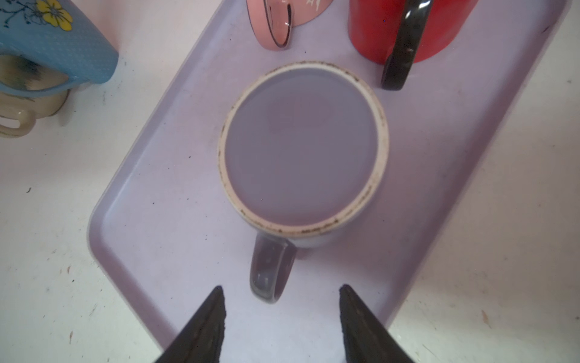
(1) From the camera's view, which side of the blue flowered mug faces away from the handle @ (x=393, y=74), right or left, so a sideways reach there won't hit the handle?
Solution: left
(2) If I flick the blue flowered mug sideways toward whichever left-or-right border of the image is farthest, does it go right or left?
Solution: right
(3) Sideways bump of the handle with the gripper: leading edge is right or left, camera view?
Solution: right
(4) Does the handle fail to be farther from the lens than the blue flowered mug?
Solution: yes
